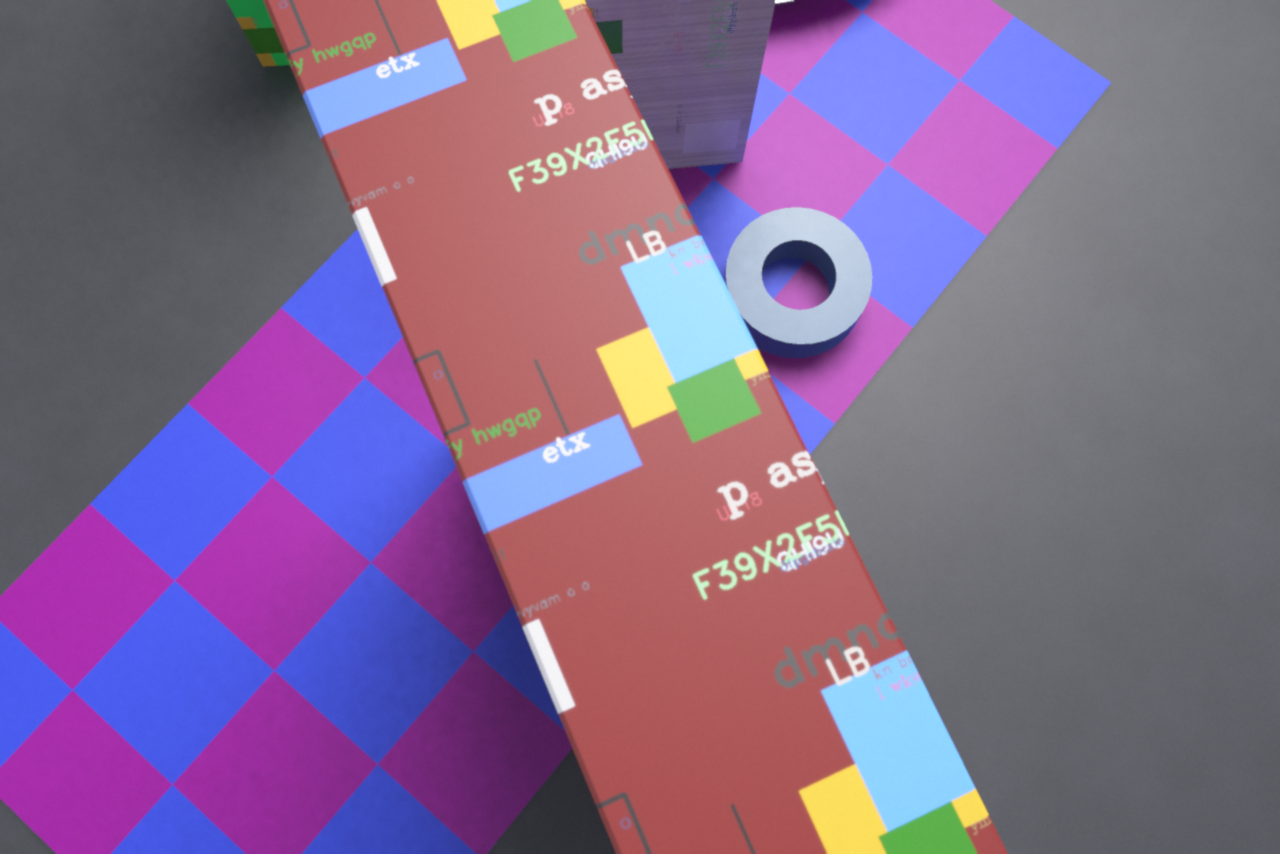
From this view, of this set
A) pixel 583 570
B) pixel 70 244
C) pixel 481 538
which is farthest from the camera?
pixel 70 244

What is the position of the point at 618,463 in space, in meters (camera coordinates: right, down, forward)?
(-0.003, 0.006, 0.177)

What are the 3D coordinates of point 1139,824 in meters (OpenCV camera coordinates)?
(0.196, 0.156, 0.439)

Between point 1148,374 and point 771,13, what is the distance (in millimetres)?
231

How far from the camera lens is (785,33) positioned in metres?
0.527

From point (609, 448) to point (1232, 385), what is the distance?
0.406 m

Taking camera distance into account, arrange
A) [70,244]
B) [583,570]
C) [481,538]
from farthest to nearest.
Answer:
[70,244]
[481,538]
[583,570]

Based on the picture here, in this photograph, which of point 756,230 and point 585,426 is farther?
point 756,230

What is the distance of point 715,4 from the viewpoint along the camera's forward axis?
1.292ft

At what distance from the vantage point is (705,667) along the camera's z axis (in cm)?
16.9

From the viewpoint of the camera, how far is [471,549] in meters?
0.463

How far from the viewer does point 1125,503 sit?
0.472 m

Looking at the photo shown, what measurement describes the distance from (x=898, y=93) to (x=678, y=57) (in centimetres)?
14.4

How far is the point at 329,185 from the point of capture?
19.92 inches

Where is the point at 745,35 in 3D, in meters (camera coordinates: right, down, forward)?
(0.039, -0.145, 0.414)

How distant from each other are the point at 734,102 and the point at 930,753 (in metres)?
0.344

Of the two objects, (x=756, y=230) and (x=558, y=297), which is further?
(x=756, y=230)

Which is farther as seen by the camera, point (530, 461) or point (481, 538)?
point (481, 538)

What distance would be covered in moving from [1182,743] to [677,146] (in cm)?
32.3

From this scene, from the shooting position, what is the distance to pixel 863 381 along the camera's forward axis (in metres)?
0.484

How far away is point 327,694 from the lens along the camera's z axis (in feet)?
1.468

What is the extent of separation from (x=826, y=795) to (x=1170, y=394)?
0.385 meters

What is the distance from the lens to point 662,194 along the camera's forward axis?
7.44 inches
